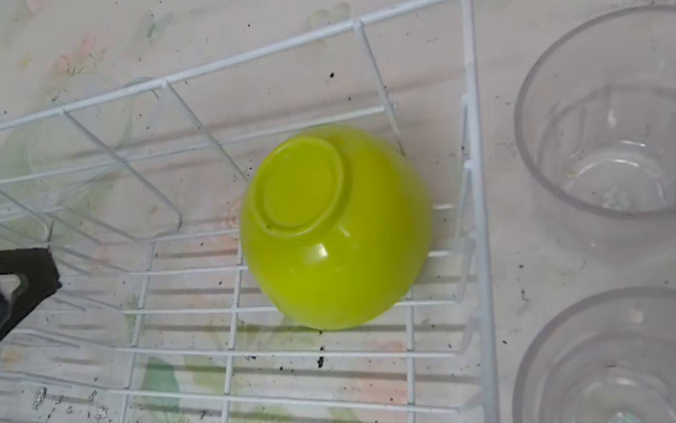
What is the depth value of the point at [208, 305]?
approximately 343 mm

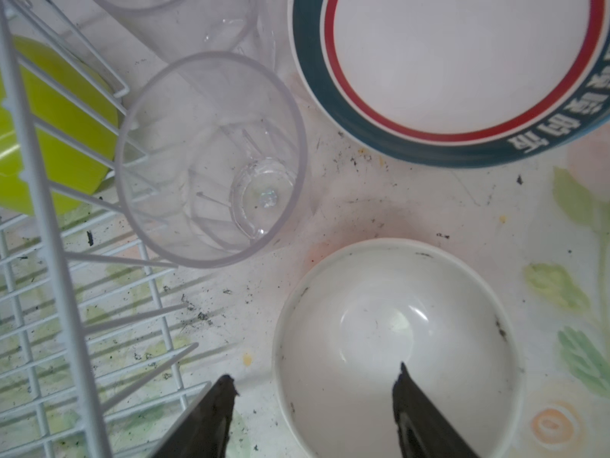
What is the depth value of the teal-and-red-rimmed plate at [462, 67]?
approximately 146 mm

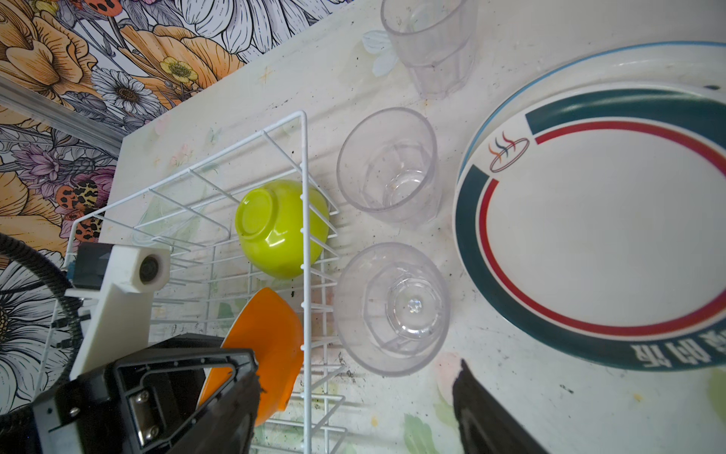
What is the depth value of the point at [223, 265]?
approximately 393 mm

